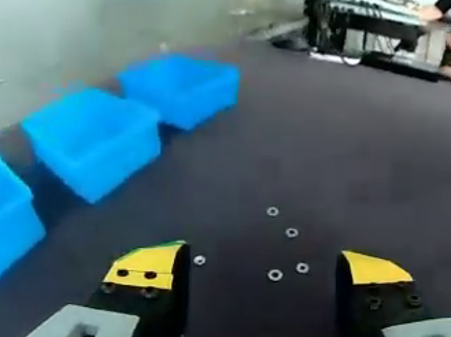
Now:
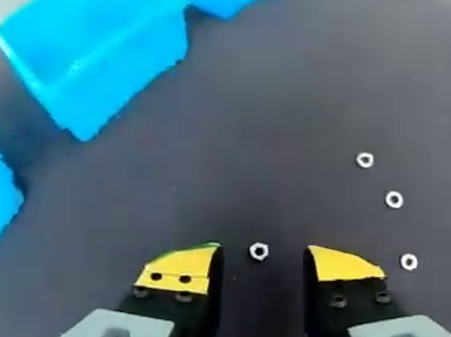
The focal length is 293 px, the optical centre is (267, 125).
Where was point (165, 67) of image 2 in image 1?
[146, 161]
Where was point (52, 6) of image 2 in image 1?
[64, 111]
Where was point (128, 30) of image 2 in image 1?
[124, 133]
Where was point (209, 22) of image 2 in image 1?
[175, 133]
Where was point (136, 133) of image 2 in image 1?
[128, 200]
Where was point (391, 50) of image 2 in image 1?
[308, 141]
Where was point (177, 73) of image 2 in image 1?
[154, 166]
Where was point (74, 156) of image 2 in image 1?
[85, 211]
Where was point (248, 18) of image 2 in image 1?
[204, 129]
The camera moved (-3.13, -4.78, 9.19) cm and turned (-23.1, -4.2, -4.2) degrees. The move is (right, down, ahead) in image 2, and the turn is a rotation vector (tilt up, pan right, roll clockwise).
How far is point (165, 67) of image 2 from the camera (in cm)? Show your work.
Match in image 1: (146, 161)
Lens distortion: too large to triangulate
Estimated depth ≈ 20.4 cm
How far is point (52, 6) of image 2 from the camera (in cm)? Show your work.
Match in image 1: (64, 111)
Lens distortion: too large to triangulate
Estimated depth ≈ 20.5 cm
